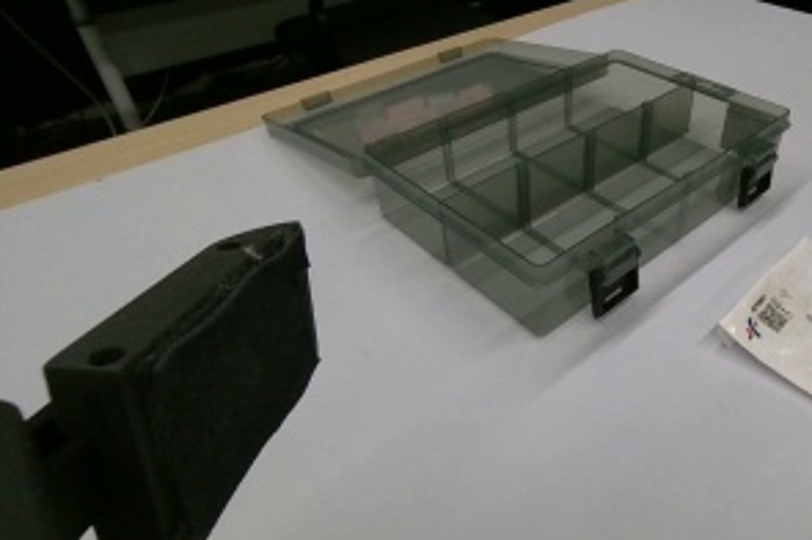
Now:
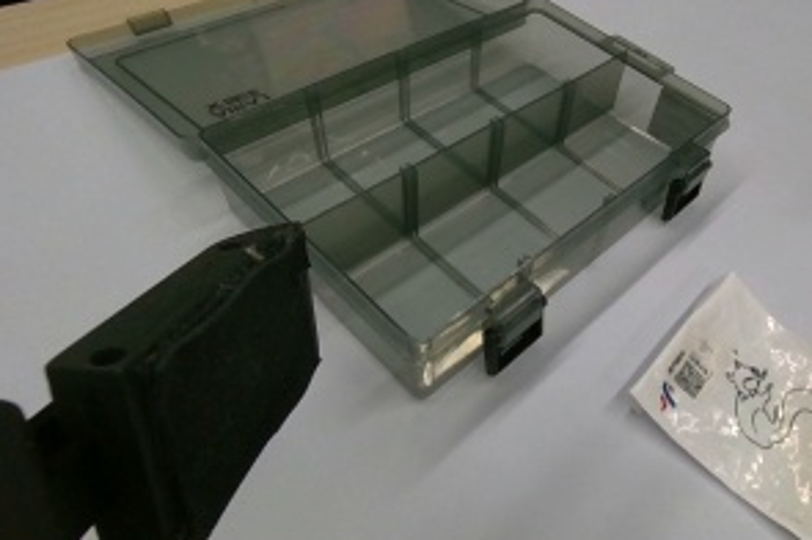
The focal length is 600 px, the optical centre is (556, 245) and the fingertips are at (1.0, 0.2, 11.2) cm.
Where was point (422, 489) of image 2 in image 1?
[544, 399]
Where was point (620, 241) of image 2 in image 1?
[701, 225]
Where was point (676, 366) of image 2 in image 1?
[758, 306]
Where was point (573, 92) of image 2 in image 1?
[651, 114]
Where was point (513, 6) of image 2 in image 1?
[596, 57]
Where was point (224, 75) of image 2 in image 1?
[374, 128]
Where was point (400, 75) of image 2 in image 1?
[509, 114]
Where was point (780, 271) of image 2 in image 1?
out of view
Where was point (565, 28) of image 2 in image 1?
[641, 72]
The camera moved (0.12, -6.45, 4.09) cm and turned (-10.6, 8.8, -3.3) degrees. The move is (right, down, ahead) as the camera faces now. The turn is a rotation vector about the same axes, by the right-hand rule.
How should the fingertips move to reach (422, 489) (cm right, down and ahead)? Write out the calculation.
Match in image 1: (544, 399)
Lens distortion: small
Corrected for the turn = (544, 399) rotated by (10.6, -8.8, 3.3) degrees = (447, 283)
Disparity in y = 283 - 489 = -206 px
Pixels from centre = 283 - 245 = 38 px
Depth = (focal length · move down - pixels from centre · move ahead) / disparity = (600 · (-6.45) - 38 · 4.09) / (-206) = (-3870 - 155.42) / (-206) = -4025.42 / (-206) = 19.5 cm
Right of the camera = (x - centre x) · depth / focal length = (422 - 556) · 19.5 / 600 = -4.4 cm
Down from the camera = (y - centre y) · depth / focal length = (489 - 245) · 19.5 / 600 = 7.9 cm
From the fingertips = (right, down, depth) - fingertips = (-4.4, 7.9, 19.5) - (1.0, 0.2, 11.2) = (-5.4, 7.7, 8.3) cm
If I closed now, would that point be between the fingertips? no
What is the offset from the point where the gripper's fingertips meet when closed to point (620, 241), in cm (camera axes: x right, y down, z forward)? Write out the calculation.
Match in image 1: (701, 225)
Lens distortion: small
Corrected for the turn = (701, 225) rotated by (10.6, -8.8, 3.3) degrees = (612, 119)
Disparity in y = 119 - 241 = -122 px
Pixels from centre = 119 - 245 = -126 px
Depth = (focal length · move down - pixels from centre · move ahead) / disparity = (600 · (-6.45) - (-126) · 4.09) / (-122) = (-3870 - (-515.34)) / (-122) = -3354.66 / (-122) = 27.5 cm
Right of the camera = (x - centre x) · depth / focal length = (620 - 556) · 27.5 / 600 = 2.9 cm
Down from the camera = (y - centre y) · depth / focal length = (241 - 245) · 27.5 / 600 = -0.2 cm
From the fingertips = (right, down, depth) - fingertips = (2.9, -0.2, 27.5) - (1.0, 0.2, 11.2) = (1.9, -0.4, 16.3) cm
If I closed now, would that point be between the fingertips? no
